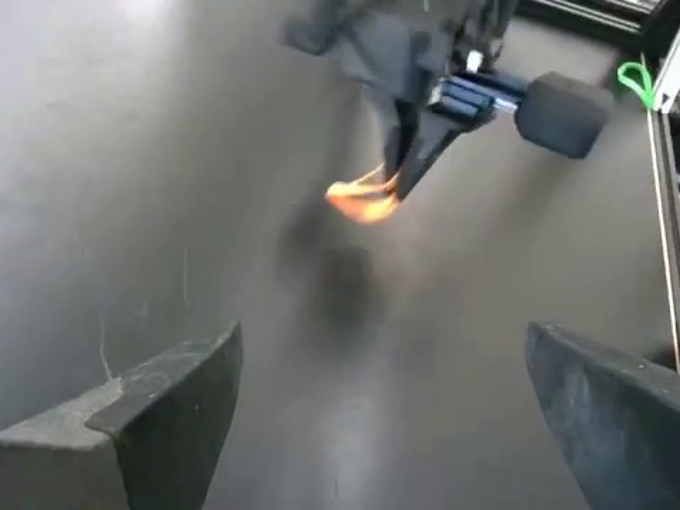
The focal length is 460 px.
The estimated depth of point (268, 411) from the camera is 29 centimetres.
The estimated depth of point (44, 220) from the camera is 33 centimetres.
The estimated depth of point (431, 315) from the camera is 34 centimetres.
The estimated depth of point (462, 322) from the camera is 34 centimetres.
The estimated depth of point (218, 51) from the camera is 45 centimetres.
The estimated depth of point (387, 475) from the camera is 28 centimetres.
